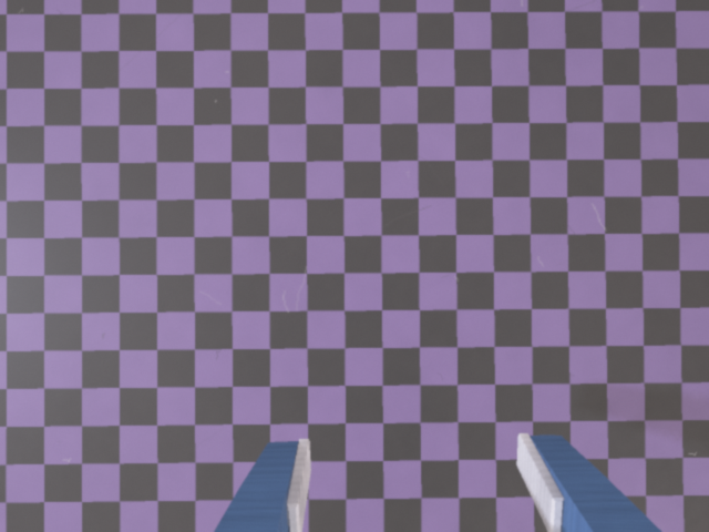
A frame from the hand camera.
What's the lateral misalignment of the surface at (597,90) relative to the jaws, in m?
Roughly 0.073 metres to the right.

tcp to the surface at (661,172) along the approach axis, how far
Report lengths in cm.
That'd be 8.7 centimetres.

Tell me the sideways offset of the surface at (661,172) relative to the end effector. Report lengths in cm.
9.6 centimetres to the right or so.

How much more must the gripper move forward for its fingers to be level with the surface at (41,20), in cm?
Approximately 9.8 centimetres.

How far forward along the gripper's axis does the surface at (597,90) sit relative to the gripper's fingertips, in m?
About 0.095 metres.

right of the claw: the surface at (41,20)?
no

